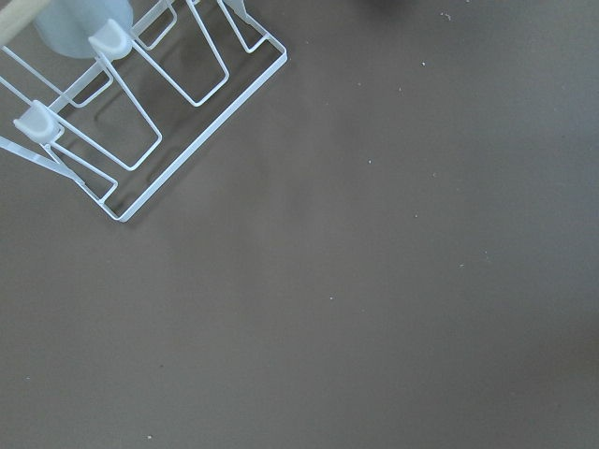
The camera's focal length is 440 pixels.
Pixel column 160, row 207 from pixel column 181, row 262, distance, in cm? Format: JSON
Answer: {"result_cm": 5.6}
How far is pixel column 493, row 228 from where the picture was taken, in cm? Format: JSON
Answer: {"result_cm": 39.5}
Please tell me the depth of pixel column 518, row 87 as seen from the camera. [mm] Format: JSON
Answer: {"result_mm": 411}
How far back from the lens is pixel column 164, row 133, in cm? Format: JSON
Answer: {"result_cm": 41.8}
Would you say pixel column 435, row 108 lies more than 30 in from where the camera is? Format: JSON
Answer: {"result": false}
